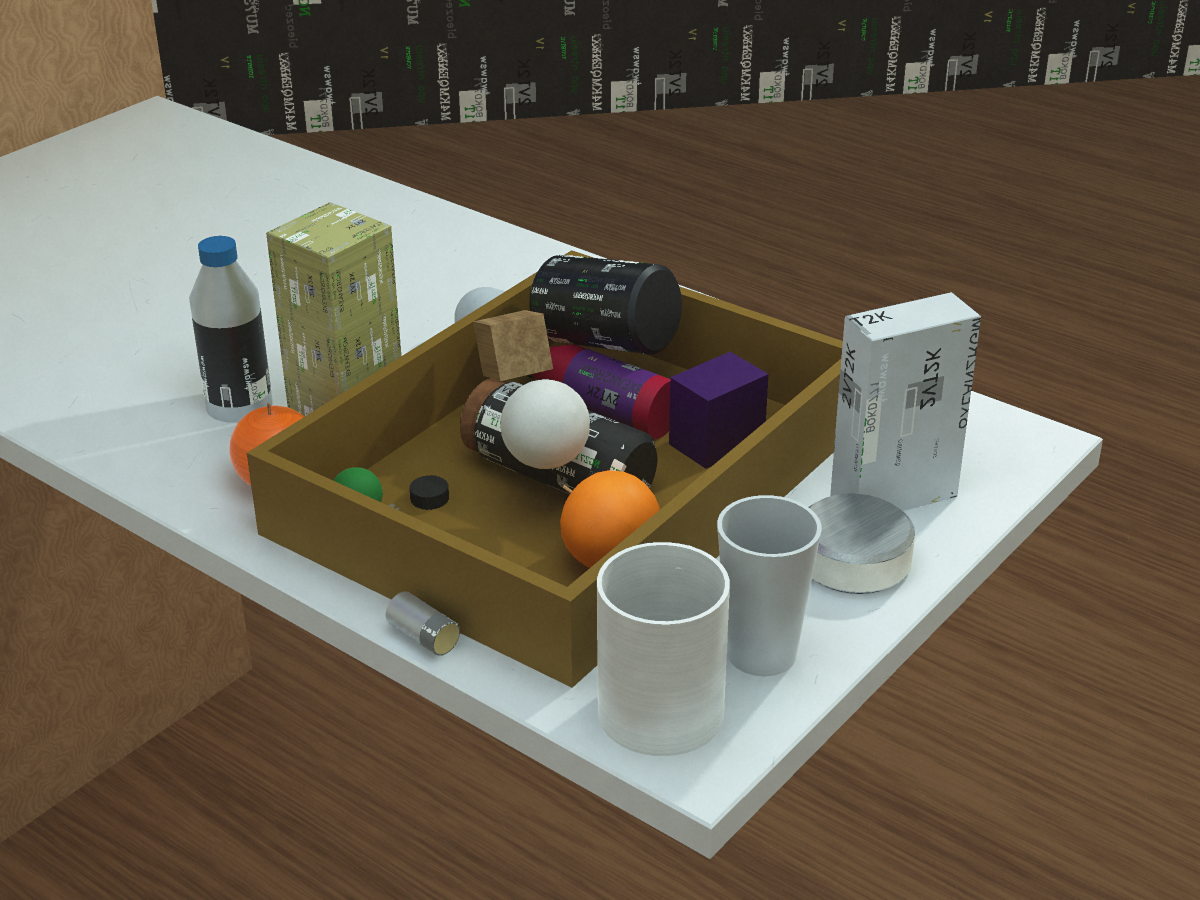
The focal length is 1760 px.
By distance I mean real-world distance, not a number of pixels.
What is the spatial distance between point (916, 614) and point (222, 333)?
0.597 metres

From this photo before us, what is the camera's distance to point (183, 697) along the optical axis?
2.469 meters

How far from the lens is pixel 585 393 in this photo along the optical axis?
1.446 meters

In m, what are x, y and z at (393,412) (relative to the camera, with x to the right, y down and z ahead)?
(-0.166, -0.030, 1.415)

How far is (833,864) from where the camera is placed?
2245mm

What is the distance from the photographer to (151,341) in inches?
62.53

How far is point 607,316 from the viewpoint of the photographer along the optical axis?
1423mm

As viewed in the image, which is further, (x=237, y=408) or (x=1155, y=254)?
(x=1155, y=254)

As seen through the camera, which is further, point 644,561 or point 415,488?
point 415,488

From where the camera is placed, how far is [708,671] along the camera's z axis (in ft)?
3.656

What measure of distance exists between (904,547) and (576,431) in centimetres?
25.2

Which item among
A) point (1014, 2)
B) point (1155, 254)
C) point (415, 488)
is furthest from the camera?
point (1014, 2)

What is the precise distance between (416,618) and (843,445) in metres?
0.355

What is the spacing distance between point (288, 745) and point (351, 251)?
1253mm

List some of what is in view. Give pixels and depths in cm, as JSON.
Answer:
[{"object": "ball", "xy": [545, 424], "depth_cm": 127.9}, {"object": "block", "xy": [716, 407], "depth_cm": 138.3}]

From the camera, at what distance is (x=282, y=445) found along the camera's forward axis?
4.317ft

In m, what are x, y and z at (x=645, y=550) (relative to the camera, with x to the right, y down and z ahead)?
(0.030, 0.065, 1.147)

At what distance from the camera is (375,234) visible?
4.436ft
